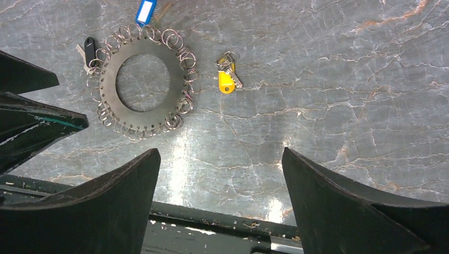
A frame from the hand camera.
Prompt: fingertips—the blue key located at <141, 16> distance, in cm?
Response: 28.1 cm.

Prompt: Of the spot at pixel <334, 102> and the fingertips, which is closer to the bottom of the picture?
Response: The fingertips.

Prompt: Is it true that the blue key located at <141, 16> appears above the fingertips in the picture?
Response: Yes.

